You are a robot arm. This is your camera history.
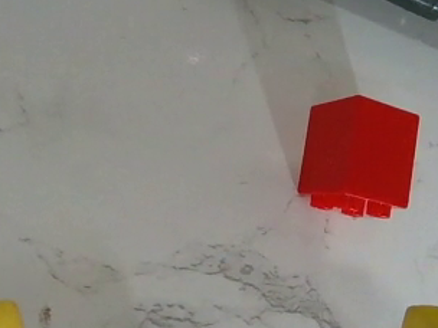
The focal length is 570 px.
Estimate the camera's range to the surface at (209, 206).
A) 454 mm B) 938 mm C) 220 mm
C)

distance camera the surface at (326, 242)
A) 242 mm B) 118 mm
A)

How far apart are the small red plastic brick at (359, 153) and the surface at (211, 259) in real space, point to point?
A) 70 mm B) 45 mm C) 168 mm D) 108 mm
A)

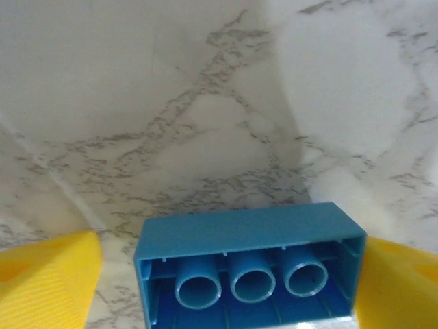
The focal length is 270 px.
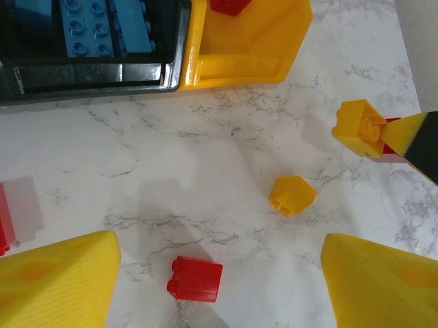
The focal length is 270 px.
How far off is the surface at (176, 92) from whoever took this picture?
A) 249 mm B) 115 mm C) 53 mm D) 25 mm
A)

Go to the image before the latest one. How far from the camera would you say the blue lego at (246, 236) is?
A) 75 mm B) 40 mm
A)

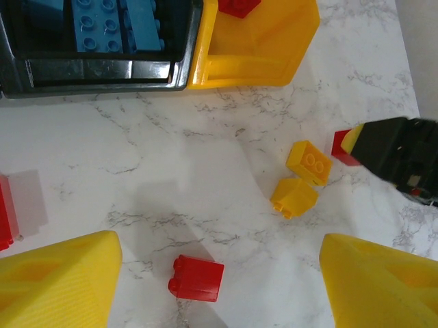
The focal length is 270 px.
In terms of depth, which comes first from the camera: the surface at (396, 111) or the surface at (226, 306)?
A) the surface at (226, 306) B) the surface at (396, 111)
A)

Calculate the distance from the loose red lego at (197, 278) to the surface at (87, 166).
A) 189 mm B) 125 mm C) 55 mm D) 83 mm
B)

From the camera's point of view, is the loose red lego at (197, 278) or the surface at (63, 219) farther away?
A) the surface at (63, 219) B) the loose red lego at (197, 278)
B)

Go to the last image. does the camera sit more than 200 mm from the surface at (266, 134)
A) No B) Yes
B)

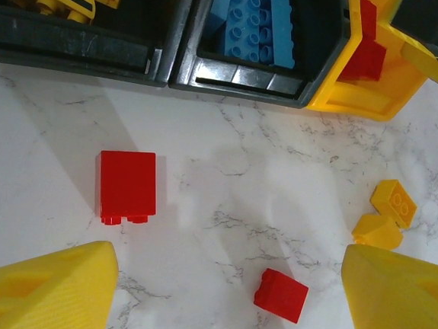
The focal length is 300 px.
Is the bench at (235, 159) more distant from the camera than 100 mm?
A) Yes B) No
A)

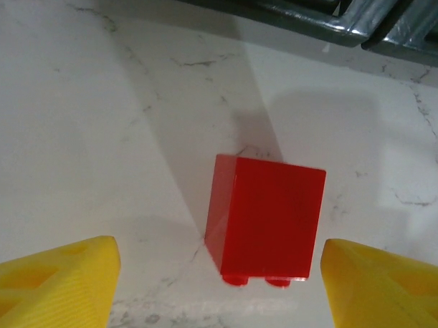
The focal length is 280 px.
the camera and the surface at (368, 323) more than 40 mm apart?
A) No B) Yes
B)

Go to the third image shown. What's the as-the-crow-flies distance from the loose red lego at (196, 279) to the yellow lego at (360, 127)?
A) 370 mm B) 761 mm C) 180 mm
C)

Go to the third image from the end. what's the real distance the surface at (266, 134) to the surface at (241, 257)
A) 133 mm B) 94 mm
A)

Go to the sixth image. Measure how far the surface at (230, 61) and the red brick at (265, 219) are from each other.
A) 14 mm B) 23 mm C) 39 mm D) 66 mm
D)

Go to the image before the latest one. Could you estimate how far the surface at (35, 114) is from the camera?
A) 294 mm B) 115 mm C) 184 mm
C)

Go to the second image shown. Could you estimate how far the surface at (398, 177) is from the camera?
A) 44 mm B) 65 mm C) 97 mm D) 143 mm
C)

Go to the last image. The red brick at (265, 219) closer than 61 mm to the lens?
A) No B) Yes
A)

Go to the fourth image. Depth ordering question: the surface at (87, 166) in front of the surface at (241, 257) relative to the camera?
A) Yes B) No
A)

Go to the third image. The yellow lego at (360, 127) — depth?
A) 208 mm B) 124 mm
A)

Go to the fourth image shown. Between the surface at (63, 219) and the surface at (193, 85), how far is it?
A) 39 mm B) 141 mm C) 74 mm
B)

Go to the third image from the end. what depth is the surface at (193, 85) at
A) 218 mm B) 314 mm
A)

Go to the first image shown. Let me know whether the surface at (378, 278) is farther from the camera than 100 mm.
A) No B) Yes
B)

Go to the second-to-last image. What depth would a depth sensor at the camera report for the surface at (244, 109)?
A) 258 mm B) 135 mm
A)

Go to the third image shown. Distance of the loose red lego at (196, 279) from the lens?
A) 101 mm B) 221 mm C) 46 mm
B)

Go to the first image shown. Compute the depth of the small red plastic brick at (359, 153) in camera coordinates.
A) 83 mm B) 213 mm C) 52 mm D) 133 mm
B)

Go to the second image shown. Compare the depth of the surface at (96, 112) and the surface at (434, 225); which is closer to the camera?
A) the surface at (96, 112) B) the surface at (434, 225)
A)

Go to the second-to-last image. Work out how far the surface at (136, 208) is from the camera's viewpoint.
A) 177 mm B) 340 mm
A)

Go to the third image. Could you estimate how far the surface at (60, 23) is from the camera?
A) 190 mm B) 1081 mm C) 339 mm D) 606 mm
A)

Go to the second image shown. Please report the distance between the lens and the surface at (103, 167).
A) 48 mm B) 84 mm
B)

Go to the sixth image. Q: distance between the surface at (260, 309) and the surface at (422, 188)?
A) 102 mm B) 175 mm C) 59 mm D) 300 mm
A)

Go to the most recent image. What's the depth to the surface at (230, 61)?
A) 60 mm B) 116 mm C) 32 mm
B)

